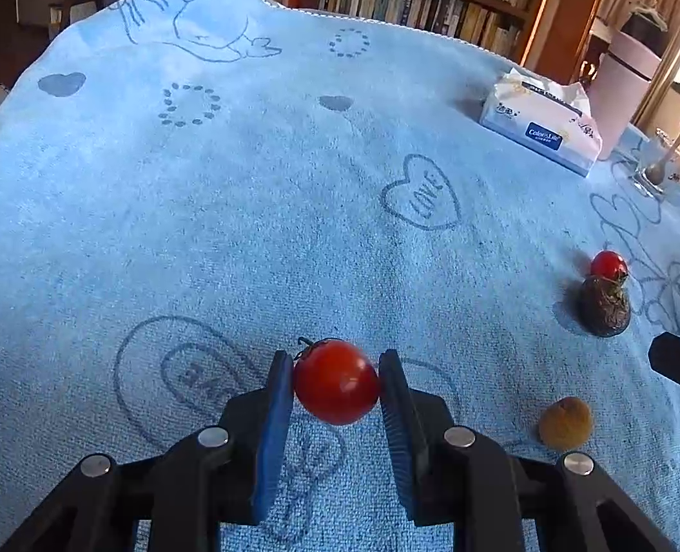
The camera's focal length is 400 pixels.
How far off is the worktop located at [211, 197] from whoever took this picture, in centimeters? The z-distance from the camera to the worktop located at [211, 197] is 21.6 cm.
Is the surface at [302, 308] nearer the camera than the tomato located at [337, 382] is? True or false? false
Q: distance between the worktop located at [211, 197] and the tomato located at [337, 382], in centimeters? The distance from the worktop located at [211, 197] to the tomato located at [337, 382] is 14.7 cm.
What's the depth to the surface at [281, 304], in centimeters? From the viewpoint of this photo, the surface at [281, 304] is 18.1 cm away.
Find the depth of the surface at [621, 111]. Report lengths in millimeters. In camera coordinates, the surface at [621, 111] has a depth of 349 mm.
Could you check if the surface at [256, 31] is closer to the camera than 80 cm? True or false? true
